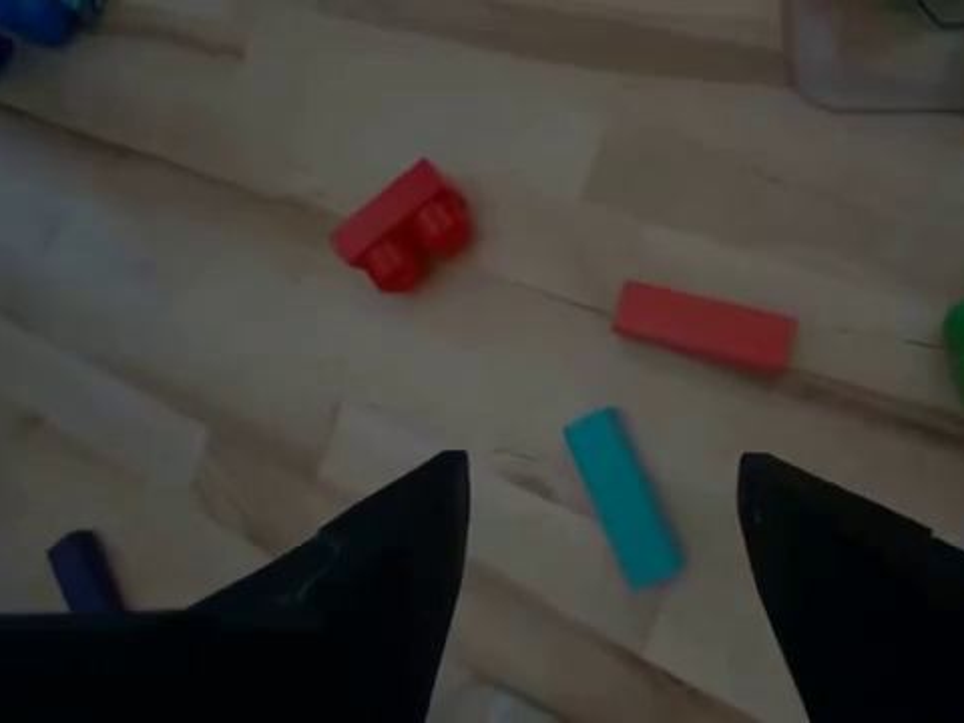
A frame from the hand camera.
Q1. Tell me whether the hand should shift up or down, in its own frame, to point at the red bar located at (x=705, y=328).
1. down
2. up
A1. 1

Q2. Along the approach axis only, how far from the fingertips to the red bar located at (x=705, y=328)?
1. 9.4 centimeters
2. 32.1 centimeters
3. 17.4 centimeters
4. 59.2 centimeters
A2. 3

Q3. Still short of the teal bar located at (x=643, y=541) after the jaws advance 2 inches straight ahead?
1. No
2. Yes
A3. 2

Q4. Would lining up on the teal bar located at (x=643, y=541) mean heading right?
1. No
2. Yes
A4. 2

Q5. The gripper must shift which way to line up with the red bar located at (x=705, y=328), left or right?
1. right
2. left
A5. 1

